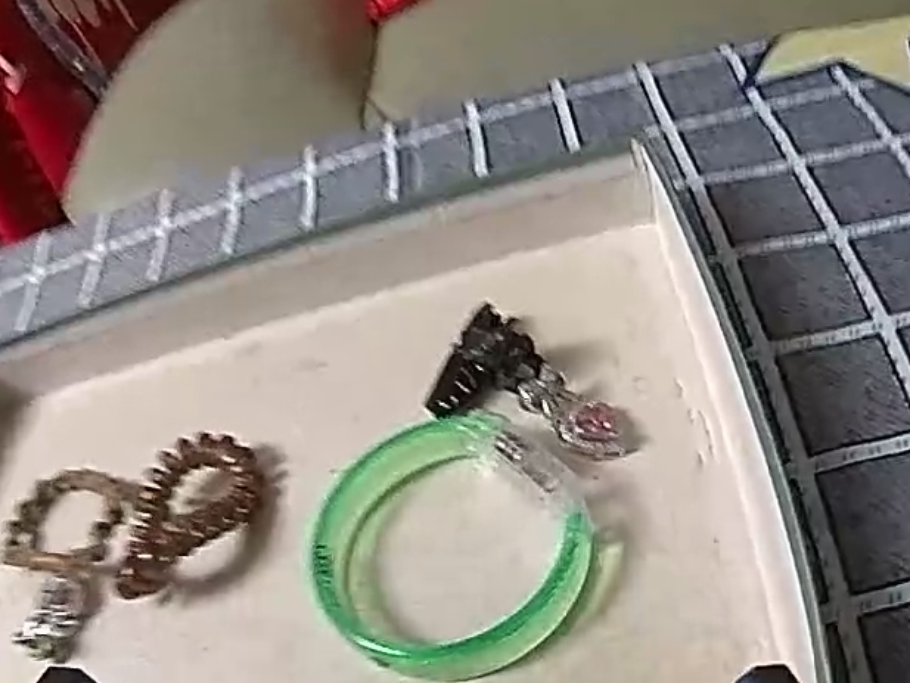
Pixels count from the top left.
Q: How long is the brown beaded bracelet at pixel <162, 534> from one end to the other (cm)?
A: About 5.0 cm.
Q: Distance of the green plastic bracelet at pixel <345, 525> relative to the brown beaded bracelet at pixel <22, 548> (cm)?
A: About 12.9 cm.
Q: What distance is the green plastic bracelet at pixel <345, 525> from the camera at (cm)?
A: About 25.1 cm.
